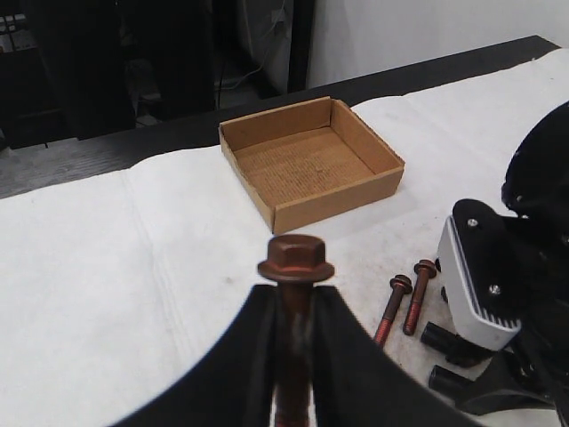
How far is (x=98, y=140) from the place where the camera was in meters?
0.54

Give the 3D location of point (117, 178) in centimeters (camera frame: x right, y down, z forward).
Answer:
(-18.5, -1.8, 48.7)

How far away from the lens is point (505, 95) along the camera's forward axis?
2.138 ft

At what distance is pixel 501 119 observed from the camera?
60.6 cm

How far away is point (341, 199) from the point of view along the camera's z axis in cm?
44.6

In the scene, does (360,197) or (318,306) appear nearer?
(318,306)

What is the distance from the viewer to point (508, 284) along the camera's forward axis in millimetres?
229

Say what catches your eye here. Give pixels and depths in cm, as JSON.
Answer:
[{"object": "cardboard box", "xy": [333, 203], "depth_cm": 44.3}]

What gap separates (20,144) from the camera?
1.60 meters

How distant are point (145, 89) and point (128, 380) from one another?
171.2 cm

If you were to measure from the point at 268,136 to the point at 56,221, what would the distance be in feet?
0.82

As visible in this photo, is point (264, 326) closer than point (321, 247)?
Yes

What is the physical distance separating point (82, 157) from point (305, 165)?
0.851 feet

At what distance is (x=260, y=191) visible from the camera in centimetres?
48.0

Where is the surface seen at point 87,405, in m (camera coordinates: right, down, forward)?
(-0.141, 0.150, 0.316)

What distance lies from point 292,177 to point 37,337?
0.29 meters

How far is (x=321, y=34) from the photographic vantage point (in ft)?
4.72

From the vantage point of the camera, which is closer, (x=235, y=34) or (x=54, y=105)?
(x=54, y=105)
